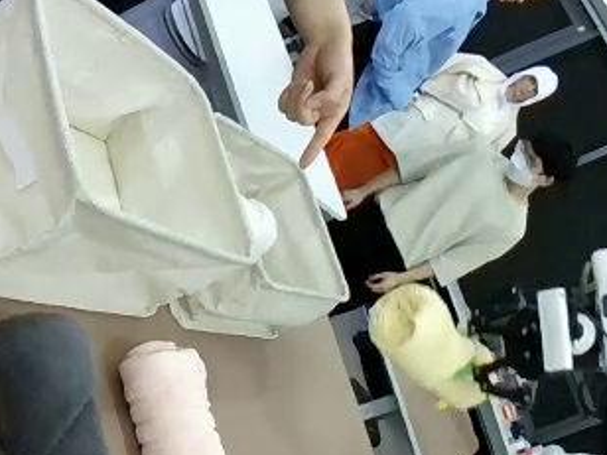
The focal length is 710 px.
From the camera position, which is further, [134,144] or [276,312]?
[276,312]

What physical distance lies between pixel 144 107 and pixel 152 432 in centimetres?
34.0

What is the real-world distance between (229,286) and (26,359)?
1.079ft

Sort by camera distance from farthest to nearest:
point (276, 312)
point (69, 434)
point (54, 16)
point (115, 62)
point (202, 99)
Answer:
point (276, 312), point (202, 99), point (115, 62), point (54, 16), point (69, 434)

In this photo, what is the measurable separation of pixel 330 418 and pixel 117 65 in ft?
2.15

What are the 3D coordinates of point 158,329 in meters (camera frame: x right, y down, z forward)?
(-0.150, 0.105, 0.723)

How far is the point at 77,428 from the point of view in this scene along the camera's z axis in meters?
0.43

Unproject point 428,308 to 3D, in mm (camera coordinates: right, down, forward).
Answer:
(125, 79, 702)

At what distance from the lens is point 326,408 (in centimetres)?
108.8

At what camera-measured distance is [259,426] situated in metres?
0.85

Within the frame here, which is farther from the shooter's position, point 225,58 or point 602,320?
point 225,58

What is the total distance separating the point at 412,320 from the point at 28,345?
0.39 meters

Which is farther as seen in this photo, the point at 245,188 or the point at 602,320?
the point at 245,188

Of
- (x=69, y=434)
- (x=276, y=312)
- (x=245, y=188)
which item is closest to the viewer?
(x=69, y=434)

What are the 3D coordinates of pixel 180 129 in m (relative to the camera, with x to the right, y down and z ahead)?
(-0.128, -0.104, 0.737)

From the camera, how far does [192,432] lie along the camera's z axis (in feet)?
1.91

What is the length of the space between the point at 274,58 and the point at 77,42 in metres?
1.25

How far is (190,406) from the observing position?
0.59 m

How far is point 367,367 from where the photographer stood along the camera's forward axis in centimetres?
225.3

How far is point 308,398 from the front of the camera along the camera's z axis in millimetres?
1032

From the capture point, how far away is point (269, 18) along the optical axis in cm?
196.5

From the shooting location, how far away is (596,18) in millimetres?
3979

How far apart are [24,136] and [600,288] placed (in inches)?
21.39
